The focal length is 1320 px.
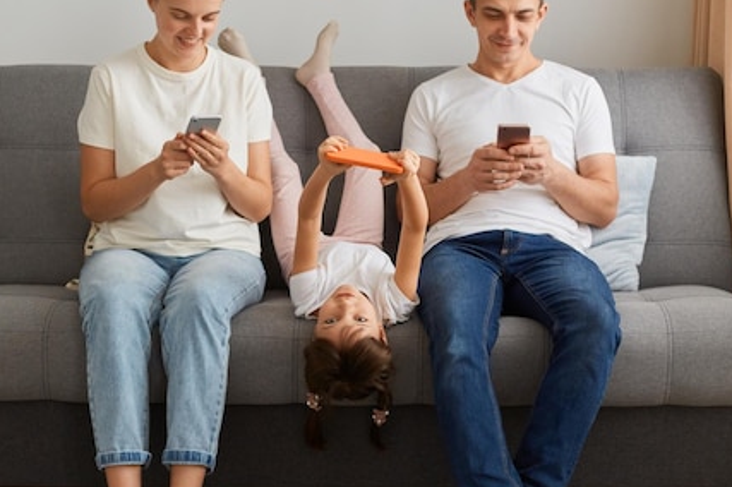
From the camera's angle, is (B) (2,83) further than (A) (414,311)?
Yes

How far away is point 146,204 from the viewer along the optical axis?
9.46ft

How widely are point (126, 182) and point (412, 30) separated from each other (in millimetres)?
1175

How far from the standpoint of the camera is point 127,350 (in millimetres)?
2568

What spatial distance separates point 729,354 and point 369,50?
1.44 meters

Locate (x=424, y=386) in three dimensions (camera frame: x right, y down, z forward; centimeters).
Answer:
(12, 29, 267)

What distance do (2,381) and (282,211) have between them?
2.47 feet

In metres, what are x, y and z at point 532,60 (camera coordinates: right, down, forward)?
(0.39, -0.42, 3.08)

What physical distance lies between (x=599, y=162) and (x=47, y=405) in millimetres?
1326

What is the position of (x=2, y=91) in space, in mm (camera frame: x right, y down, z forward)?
(-897, -375, 3231)

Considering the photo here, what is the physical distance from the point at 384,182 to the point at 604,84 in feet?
2.68

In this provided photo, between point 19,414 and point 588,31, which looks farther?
point 588,31

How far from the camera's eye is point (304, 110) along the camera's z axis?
3252mm

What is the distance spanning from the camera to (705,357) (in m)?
2.69

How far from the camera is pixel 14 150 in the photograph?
320cm

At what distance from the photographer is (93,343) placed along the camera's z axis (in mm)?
2587

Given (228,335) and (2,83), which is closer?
(228,335)

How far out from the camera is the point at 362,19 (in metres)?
3.66

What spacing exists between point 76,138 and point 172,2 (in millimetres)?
589

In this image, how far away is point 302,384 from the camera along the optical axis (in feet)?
8.81

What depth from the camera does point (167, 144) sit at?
2.69 metres
